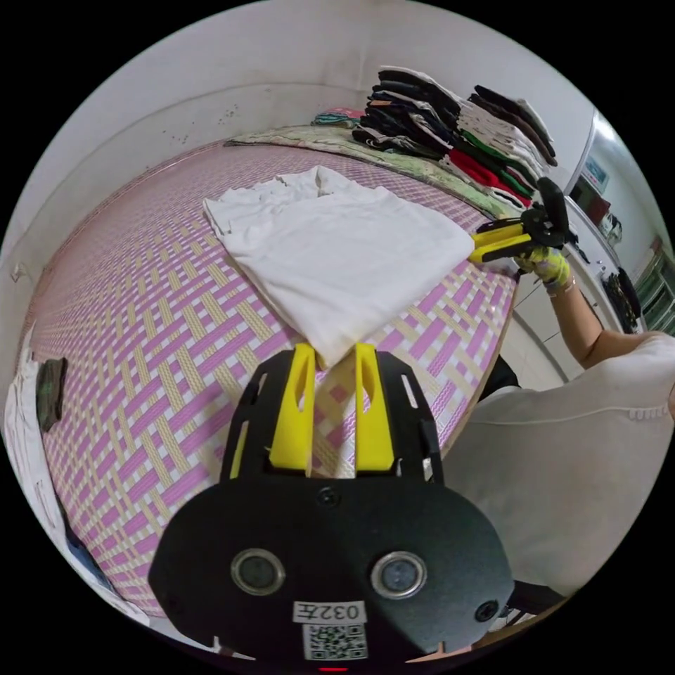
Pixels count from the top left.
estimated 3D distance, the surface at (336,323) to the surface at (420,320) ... 106 mm
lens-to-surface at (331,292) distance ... 173 mm
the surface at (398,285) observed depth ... 188 mm
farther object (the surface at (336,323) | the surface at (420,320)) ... the surface at (420,320)
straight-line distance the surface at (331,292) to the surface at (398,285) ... 69 mm
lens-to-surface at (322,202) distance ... 256 mm
